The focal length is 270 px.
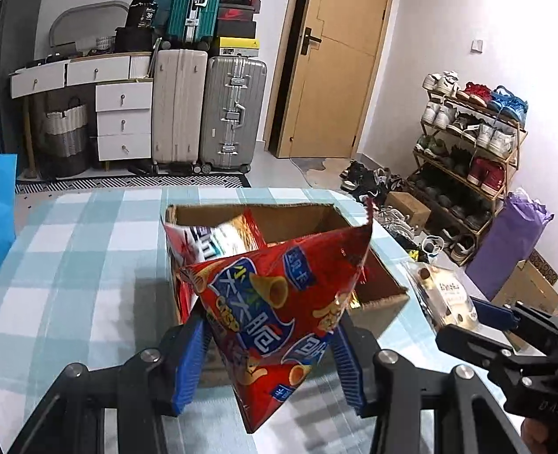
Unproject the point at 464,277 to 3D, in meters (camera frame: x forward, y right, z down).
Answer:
(1.527, 1.281, 0.334)

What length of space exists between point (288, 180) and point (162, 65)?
1.267 metres

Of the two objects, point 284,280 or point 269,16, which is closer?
point 284,280

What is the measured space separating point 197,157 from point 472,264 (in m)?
2.070

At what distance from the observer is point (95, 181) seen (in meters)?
1.582

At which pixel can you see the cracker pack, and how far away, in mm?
[445,297], 169 mm

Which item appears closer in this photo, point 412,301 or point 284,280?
point 284,280

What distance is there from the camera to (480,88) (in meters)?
1.322

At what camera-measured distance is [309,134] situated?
2.567m

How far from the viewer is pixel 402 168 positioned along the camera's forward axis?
2.550m

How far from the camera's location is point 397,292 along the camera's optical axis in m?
0.291

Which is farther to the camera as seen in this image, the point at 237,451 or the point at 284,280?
the point at 237,451

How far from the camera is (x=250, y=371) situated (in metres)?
0.095

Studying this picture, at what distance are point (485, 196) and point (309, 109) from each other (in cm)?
171.9

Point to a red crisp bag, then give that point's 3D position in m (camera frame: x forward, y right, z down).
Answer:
[273, 306], at (0.094, -0.002, 0.028)

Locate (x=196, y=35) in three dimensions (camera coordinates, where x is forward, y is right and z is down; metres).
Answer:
(1.379, -0.517, -1.246)

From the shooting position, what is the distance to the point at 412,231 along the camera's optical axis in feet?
5.273

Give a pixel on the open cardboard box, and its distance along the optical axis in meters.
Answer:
[379, 306], 0.263 meters

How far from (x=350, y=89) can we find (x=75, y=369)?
9.901ft

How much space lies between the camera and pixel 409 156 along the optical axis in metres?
2.438
